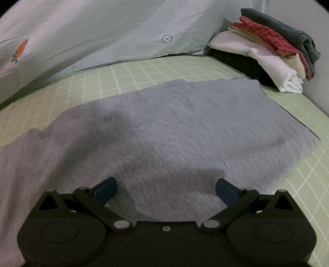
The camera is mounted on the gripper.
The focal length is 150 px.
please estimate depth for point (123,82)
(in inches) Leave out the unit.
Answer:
11.8
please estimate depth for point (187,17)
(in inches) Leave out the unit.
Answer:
13.4
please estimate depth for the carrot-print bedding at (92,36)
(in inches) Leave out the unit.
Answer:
11.4
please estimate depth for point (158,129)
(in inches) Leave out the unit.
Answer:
8.0
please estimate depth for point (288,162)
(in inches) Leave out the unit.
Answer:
6.5
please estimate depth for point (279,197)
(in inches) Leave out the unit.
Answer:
2.6
